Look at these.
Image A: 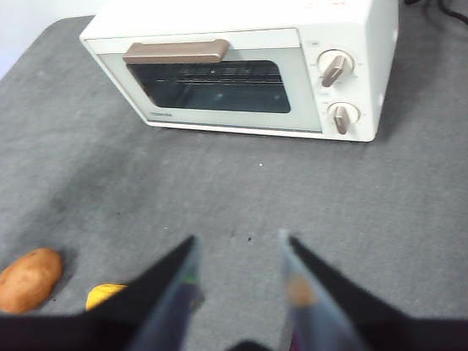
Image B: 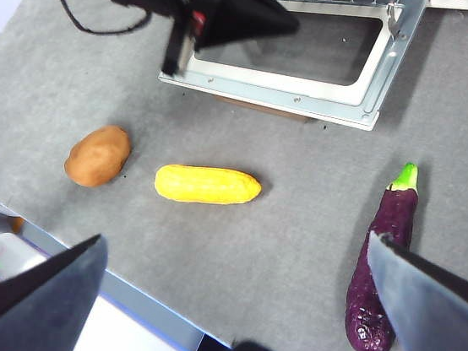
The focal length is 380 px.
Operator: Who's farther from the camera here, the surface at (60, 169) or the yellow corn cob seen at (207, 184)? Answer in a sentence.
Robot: Comparing the yellow corn cob seen at (207, 184) and the surface at (60, 169), the more distant object is the surface at (60, 169).
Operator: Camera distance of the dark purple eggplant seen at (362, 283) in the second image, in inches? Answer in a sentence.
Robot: The depth of the dark purple eggplant seen at (362, 283) in the second image is 12.8 inches.
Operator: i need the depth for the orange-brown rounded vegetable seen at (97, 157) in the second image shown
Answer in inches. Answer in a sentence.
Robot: From where the picture was taken, the orange-brown rounded vegetable seen at (97, 157) in the second image shown is about 19.6 inches away.
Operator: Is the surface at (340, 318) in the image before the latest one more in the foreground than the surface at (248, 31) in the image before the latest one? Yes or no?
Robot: Yes
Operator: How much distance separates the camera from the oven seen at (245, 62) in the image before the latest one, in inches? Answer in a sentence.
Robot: The oven seen at (245, 62) in the image before the latest one appears at a camera distance of 17.2 inches.
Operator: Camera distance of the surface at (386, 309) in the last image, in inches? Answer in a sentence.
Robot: The depth of the surface at (386, 309) in the last image is 4.7 inches.
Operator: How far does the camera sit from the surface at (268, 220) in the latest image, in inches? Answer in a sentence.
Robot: The estimated depth of the surface at (268, 220) in the latest image from the camera is 16.5 inches.
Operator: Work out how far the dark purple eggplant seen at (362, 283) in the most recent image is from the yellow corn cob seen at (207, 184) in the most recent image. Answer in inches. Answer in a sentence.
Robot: The estimated distance from the yellow corn cob seen at (207, 184) in the most recent image to the dark purple eggplant seen at (362, 283) in the most recent image is 7.4 inches.
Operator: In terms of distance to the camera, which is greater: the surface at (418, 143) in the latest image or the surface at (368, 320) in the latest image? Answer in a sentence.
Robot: Of the surface at (418, 143) in the latest image and the surface at (368, 320) in the latest image, the one farther from the camera is the surface at (418, 143) in the latest image.
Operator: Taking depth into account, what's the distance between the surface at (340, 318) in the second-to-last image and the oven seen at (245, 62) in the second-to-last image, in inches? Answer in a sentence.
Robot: Going straight from the surface at (340, 318) in the second-to-last image to the oven seen at (245, 62) in the second-to-last image covers 15.4 inches.
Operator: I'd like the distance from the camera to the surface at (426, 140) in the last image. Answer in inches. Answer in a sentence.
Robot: The camera sees the surface at (426, 140) in the last image at a depth of 14.8 inches.
